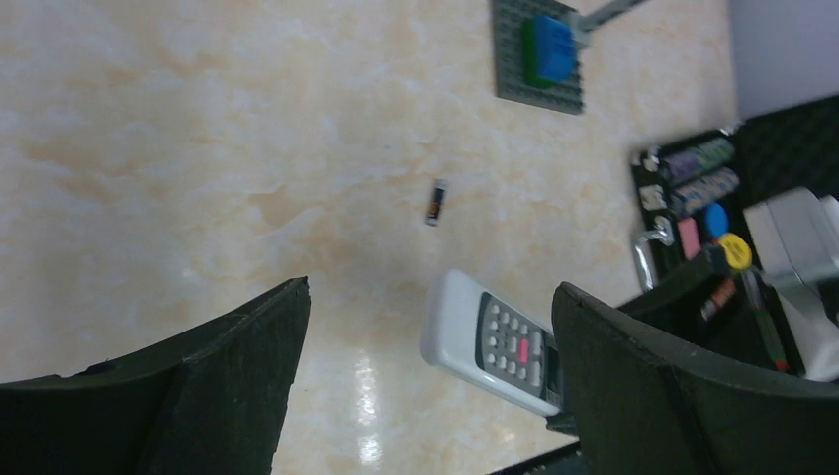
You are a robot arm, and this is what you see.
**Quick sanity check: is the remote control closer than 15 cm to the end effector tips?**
yes

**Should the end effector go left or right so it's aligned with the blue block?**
right

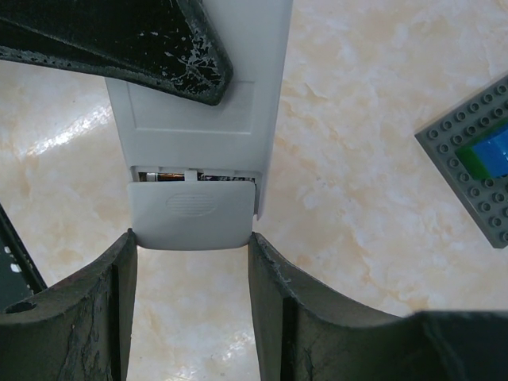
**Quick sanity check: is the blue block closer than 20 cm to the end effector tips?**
no

